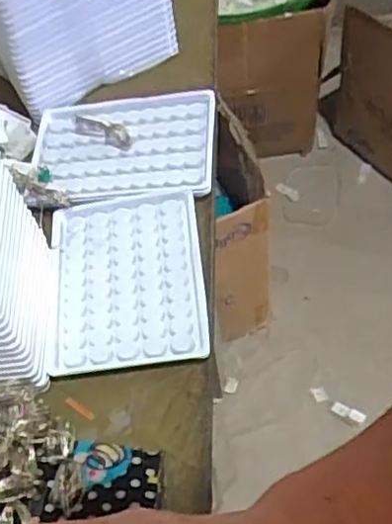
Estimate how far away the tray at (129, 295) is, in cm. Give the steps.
Opposite edges: (130, 196), (130, 368)
True size ≈ 10.7 cm
Apparent size = 368 - 196 = 172 px
Focal length ≈ 670 px
Distance = focal length · true size / apparent size = 670 · 10.7 / 172 = 41.7 cm
